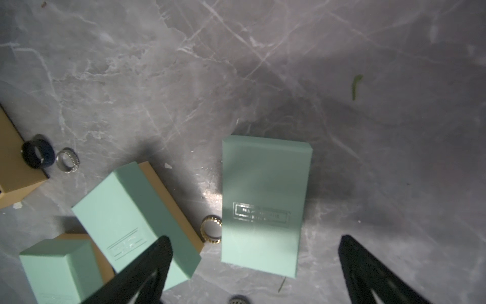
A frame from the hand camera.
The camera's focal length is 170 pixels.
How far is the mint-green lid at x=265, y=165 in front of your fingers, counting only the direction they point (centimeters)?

2.0 centimeters

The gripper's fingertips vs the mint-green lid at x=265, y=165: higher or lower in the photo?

Lower

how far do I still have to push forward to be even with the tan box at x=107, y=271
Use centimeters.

2.9 centimeters

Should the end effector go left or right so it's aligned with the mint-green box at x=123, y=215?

Left

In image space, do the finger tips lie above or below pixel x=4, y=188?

Below

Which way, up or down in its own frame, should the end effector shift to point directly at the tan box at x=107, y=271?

Down

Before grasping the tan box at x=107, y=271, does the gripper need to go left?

Yes

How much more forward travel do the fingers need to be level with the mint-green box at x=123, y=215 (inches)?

0.6 inches

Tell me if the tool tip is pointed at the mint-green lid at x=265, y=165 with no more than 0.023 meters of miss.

No

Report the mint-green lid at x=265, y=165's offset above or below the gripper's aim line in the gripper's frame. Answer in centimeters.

Up: 3.7 centimeters

